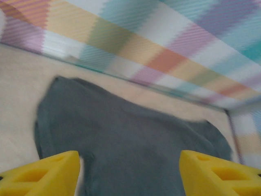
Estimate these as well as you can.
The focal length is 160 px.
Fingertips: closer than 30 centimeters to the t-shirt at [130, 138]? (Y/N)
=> N
